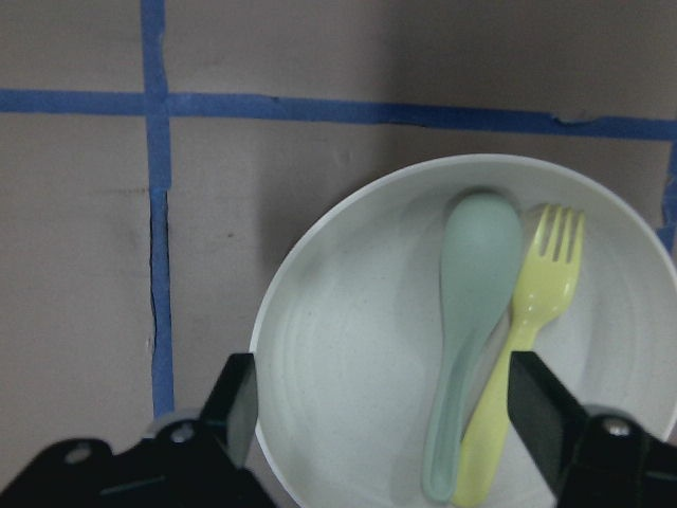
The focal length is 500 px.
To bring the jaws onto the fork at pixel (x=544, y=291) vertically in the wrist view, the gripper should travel 0.9 cm up.
